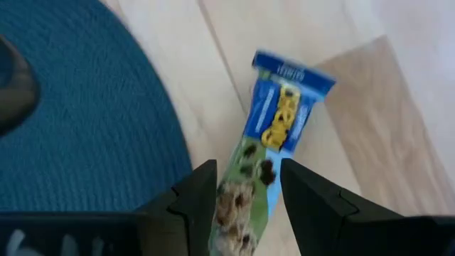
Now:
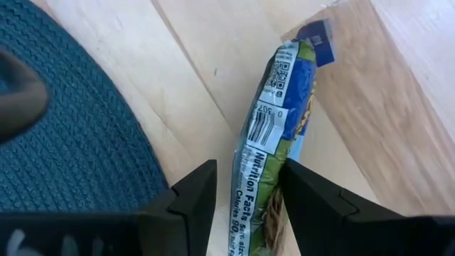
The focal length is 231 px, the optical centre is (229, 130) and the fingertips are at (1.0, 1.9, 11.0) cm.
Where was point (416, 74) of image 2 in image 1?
[423, 117]
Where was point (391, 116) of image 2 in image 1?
[396, 151]
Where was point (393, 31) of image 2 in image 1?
[407, 75]
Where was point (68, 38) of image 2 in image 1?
[134, 43]
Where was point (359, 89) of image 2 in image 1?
[371, 122]
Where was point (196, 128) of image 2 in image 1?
[225, 131]
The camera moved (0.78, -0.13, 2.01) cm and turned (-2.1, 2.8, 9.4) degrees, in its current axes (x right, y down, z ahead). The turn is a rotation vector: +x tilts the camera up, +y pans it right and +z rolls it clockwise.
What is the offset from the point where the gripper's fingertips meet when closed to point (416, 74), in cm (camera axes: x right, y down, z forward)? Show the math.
Match in image 1: (423, 117)
Lens distortion: small
Corrected for the turn = (423, 117) rotated by (2.1, -2.8, -9.4) degrees = (400, 80)
Disparity in x = 400 - 416 = -16 px
Pixels from centre = 400 - 229 = 171 px
Depth = (focal length × move right - pixels from centre × move ahead) / disparity = (231 × 0.78 - 171 × 2.01) / (-16) = (180.18 - 343.71) / (-16) = -163.53 / (-16) = 10.2 cm
Right of the camera = (x - centre x) × depth / focal length = (416 - 229) × 10.2 / 231 = 8.3 cm
Down from the camera = (y - centre y) × depth / focal length = (74 - 130) × 10.2 / 231 = -2.5 cm
Offset = (right, down, depth) - fingertips = (8.3, -2.5, 10.2) - (1.0, 1.9, 11.0) = (7.3, -4.4, -0.8) cm
Would closing now pinch that exact spot? no
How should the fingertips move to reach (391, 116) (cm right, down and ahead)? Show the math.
Match in image 1: (396, 151)
Lens distortion: small
Corrected for the turn = (396, 151) rotated by (2.1, -2.8, -9.4) degrees = (380, 116)
Disparity in x = 380 - 391 = -11 px
Pixels from centre = 380 - 229 = 151 px
Depth = (focal length × move right - pixels from centre × move ahead) / disparity = (231 × 0.78 - 151 × 2.01) / (-11) = (180.18 - 303.51) / (-11) = -123.33 / (-11) = 11.2 cm
Right of the camera = (x - centre x) × depth / focal length = (391 - 229) × 11.2 / 231 = 7.9 cm
Down from the camera = (y - centre y) × depth / focal length = (116 - 130) × 11.2 / 231 = -0.7 cm
Offset = (right, down, depth) - fingertips = (7.9, -0.7, 11.2) - (1.0, 1.9, 11.0) = (6.9, -2.6, 0.2) cm
Would closing now pinch that exact spot? no
